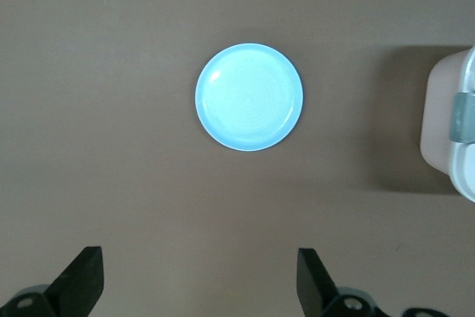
Prompt: Give me the width of the blue plate at (249, 98), please. I need it in meters.
Response: Approximately 0.188 meters

Prompt: From the camera's point of view, which is nearer: the white box at (460, 133) or the blue plate at (249, 98)?
Response: The white box

Prompt: Estimate the true distance between the white box at (460, 133) and the blue plate at (249, 98). I need it in meters.
Response: Approximately 0.314 meters

